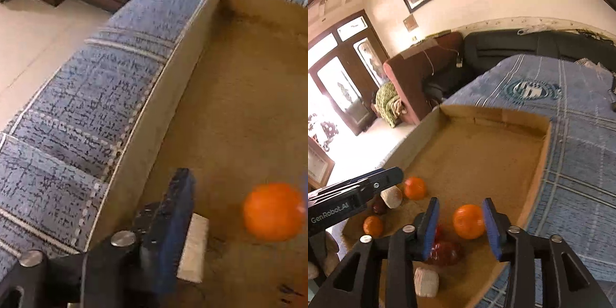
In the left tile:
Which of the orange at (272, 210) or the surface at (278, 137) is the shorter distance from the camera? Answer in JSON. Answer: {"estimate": "orange at (272, 210)"}
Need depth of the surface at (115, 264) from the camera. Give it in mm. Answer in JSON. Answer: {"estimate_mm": 83}
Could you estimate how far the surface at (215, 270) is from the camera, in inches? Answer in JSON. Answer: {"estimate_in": 6.3}
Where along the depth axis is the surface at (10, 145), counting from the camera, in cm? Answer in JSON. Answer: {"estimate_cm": 18.5}
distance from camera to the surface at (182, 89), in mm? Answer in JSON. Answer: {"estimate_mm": 202}
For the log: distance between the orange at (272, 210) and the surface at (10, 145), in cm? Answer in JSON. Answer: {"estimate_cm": 15.2}
